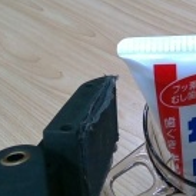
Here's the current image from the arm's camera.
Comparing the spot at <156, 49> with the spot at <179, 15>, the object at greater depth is the spot at <179, 15>.
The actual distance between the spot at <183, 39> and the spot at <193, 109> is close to 25 millimetres.
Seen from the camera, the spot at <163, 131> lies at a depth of 115 millimetres.
